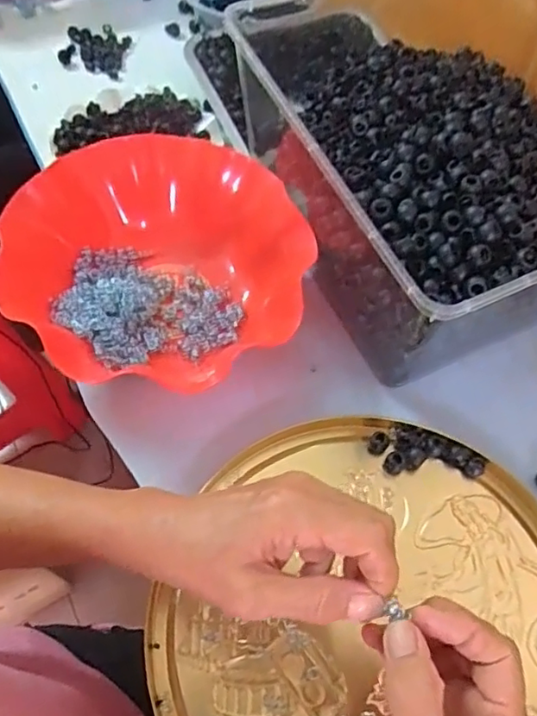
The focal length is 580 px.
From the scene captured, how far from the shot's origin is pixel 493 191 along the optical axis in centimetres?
41.2

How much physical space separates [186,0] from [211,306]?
21.89 inches

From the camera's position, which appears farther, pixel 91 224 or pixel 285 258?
pixel 91 224

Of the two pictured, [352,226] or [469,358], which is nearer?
[352,226]

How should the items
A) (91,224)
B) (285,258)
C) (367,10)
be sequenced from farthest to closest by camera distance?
(367,10), (91,224), (285,258)

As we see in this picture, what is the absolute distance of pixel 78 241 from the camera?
1.646 ft

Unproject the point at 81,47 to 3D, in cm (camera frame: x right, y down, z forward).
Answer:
(-22.9, -37.6, 79.2)

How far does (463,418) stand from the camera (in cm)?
46.5

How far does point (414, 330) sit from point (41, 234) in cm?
30.0

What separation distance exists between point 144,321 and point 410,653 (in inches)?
12.87

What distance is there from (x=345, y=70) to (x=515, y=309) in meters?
0.257

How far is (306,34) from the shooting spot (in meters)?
0.767

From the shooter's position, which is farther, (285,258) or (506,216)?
(285,258)

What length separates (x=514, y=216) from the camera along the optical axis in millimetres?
399

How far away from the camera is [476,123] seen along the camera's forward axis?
0.463 m

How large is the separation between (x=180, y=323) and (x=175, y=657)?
25.4 cm

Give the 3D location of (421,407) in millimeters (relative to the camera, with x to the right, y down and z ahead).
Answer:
(128, 44, 471)

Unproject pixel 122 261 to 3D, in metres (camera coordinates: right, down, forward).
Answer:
(-0.120, -0.075, 0.504)

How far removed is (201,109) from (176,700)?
0.640 metres

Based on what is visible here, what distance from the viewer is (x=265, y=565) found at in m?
0.263

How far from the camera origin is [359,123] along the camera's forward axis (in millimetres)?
476

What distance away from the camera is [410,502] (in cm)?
41.8

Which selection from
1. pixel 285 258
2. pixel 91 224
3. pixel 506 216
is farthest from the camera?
pixel 91 224
